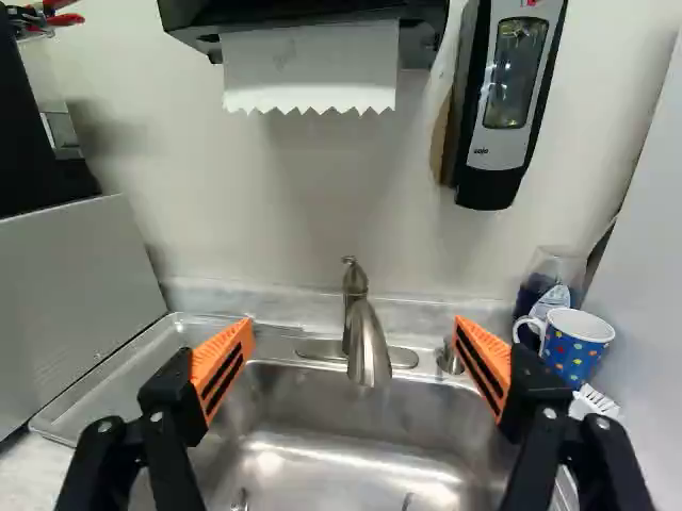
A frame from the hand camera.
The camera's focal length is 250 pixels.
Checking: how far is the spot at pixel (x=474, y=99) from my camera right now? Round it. Maybe 0.34 m.
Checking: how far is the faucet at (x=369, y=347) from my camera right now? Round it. Maybe 0.29 m.
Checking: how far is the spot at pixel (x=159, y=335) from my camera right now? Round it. Maybe 0.59 m.
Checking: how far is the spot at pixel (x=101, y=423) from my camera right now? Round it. Maybe 0.10 m.
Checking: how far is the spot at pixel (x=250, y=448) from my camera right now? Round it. Maybe 0.54 m.
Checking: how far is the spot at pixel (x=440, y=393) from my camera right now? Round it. Maybe 0.48 m.
